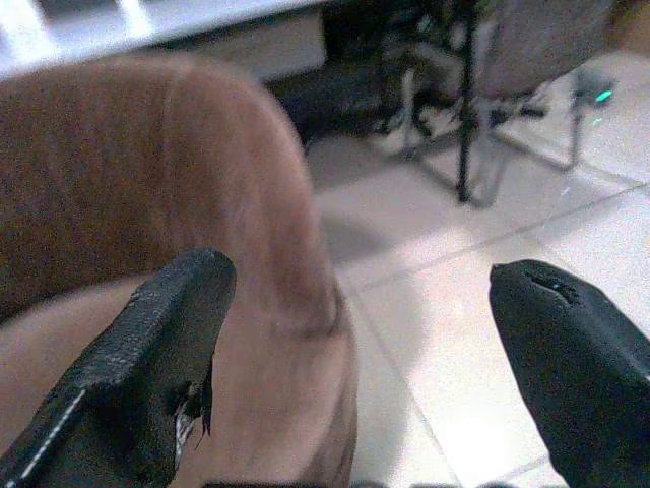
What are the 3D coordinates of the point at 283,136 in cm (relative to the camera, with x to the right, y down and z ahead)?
(-6.3, -14.6, 55.9)

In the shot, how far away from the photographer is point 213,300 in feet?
0.288

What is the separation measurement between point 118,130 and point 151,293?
688 mm

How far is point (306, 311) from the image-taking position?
1.808 ft

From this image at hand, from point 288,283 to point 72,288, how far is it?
498 millimetres

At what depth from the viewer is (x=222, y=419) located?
0.529 metres

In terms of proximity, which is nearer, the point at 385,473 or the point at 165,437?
the point at 165,437

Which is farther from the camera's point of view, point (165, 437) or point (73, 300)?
point (73, 300)

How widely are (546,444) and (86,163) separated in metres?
0.758

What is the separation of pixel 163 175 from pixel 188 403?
0.643 metres

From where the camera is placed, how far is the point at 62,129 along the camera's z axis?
2.185 ft

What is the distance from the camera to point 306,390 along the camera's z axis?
0.563 metres

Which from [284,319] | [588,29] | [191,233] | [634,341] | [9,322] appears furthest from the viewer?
[588,29]

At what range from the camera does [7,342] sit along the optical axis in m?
0.727

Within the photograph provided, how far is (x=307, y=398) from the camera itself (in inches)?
21.89

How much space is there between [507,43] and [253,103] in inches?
30.12

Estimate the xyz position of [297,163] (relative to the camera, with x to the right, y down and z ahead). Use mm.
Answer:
(-44, -107, 545)

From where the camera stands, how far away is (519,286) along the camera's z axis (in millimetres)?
86

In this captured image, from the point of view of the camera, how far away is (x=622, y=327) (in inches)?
2.61

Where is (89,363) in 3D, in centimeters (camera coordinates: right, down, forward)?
(-3.5, 1.7, 5.9)

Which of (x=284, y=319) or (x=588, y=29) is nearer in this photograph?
(x=284, y=319)

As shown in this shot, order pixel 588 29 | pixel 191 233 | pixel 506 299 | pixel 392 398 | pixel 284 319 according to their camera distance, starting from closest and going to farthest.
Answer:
pixel 506 299
pixel 284 319
pixel 191 233
pixel 392 398
pixel 588 29

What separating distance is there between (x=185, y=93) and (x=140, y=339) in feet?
2.092
